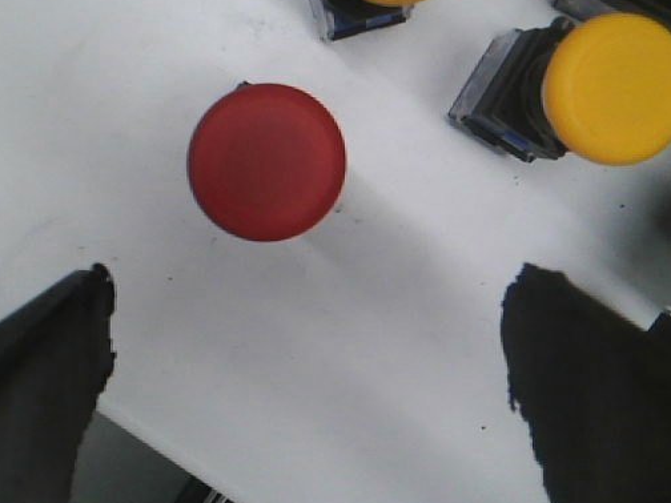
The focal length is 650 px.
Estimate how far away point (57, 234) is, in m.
0.223
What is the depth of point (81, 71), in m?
0.220
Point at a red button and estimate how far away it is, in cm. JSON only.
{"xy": [266, 149], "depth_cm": 15.5}
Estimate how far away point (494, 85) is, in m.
0.207
